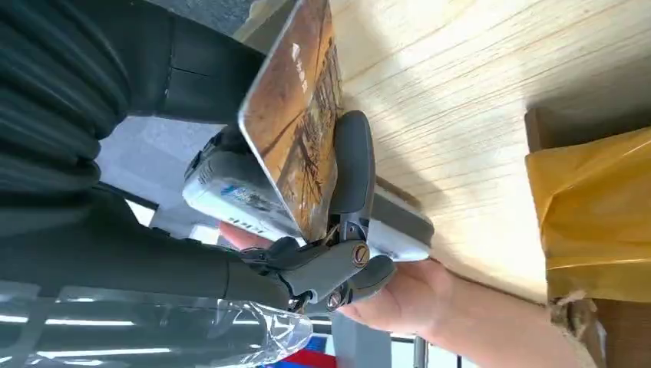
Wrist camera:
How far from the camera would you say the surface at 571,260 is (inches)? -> 3.5
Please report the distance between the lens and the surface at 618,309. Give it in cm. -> 9.7
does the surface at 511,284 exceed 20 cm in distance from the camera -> yes
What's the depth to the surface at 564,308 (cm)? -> 8.6
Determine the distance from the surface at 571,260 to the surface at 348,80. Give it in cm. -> 9.5
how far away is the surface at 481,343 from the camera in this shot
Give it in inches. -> 10.6
